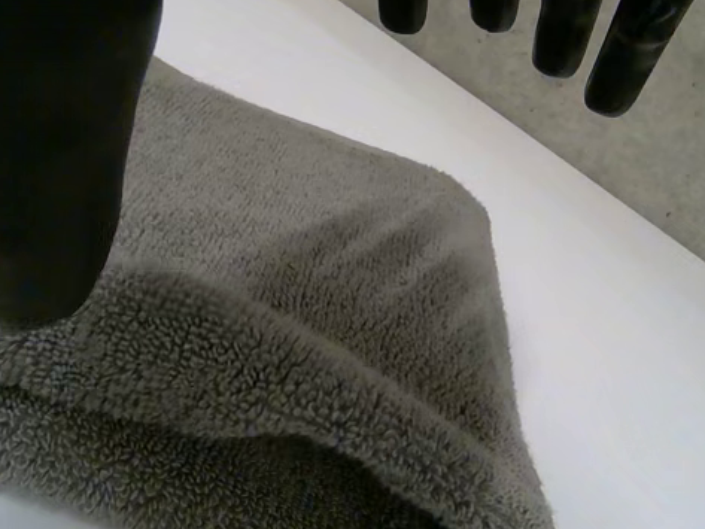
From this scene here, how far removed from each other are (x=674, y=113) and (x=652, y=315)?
26.7cm

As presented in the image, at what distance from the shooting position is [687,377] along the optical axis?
0.39 m

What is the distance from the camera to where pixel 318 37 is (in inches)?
22.70

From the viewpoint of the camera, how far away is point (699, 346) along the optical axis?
1.426 feet

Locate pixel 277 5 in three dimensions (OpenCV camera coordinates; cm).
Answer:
(-7.7, -26.8, 59.9)

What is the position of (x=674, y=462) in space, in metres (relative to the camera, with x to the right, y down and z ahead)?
(0.182, 0.112, 0.326)

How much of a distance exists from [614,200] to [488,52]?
226 mm

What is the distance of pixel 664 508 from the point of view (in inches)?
11.71

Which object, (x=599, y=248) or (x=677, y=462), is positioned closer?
(x=677, y=462)

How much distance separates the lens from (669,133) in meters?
0.60

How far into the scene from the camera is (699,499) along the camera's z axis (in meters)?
0.31

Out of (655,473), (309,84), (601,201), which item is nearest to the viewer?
(655,473)

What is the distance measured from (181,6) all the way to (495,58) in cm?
37.2

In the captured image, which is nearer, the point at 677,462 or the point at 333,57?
the point at 677,462

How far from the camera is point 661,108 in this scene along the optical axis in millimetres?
596

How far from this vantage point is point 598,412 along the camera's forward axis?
330mm

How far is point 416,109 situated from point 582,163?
0.23 meters

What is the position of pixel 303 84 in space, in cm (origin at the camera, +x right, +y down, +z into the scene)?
(-3.9, -14.4, 46.6)

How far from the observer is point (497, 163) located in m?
0.55

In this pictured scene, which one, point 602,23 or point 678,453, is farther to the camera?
point 602,23

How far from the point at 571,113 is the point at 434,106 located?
0.17 metres

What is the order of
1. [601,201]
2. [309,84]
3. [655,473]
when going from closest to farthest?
[655,473] < [309,84] < [601,201]

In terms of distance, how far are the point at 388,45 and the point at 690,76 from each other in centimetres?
33.3
